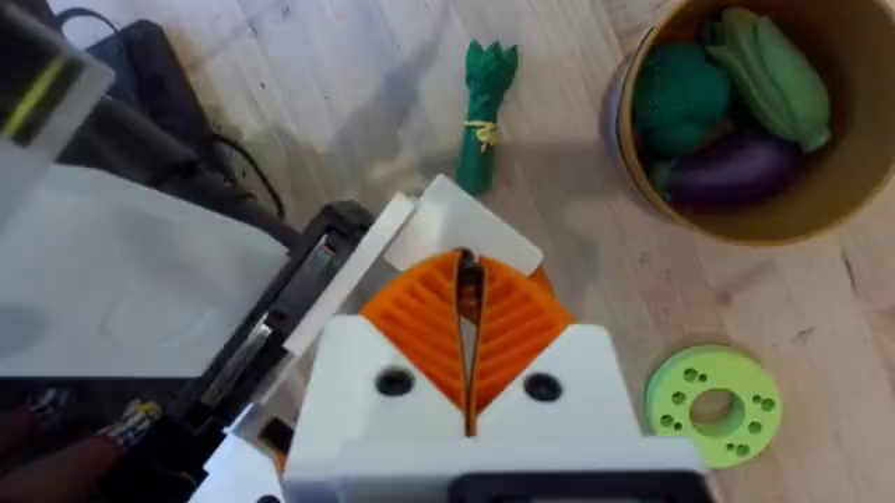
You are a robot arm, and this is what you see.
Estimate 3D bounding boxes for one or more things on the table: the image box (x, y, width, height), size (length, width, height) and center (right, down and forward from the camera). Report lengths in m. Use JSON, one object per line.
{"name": "lime green plastic ring", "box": [646, 345, 136, 123], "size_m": [0.092, 0.079, 0.021], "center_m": [0.189, 0.106, 0.367]}

